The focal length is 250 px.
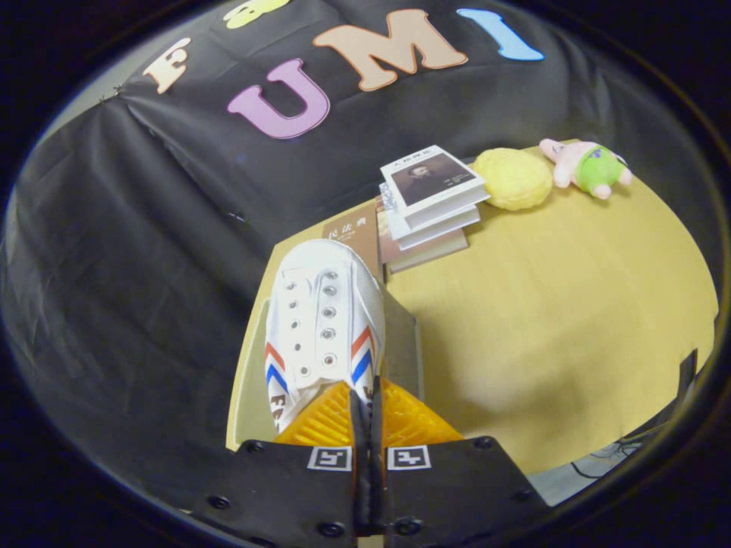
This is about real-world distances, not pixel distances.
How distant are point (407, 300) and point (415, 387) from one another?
0.172 m

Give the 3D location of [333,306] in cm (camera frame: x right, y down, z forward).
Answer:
(-2.0, 2.3, 15.1)

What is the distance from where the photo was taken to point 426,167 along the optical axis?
0.475m

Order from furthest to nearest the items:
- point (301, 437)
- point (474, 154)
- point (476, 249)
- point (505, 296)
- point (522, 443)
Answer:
point (474, 154), point (476, 249), point (505, 296), point (522, 443), point (301, 437)

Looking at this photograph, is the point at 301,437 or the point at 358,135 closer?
the point at 301,437

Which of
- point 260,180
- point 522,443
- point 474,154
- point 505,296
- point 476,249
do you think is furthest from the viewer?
point 260,180

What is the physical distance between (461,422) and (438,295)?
22.8cm

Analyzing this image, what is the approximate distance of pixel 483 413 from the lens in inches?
9.61

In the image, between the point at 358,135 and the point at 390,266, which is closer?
the point at 390,266

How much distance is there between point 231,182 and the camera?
2.641 ft

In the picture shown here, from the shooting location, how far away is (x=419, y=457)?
0.196 feet

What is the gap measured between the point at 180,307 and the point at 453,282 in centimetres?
83.7

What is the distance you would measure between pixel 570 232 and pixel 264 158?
35.66 inches

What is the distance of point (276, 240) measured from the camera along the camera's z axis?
1.040m

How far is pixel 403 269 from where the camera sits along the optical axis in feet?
1.511

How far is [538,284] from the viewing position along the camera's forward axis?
0.306 metres

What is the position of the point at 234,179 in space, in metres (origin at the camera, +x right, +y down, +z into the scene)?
(-0.496, -0.419, 0.797)

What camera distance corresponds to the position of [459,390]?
0.284 m

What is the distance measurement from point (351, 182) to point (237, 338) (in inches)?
30.78

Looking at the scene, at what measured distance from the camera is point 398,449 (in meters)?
0.066

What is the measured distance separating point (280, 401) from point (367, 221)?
509mm

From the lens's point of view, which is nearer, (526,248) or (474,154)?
(526,248)

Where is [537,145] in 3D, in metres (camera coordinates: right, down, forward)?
(0.521, -0.459, 0.525)
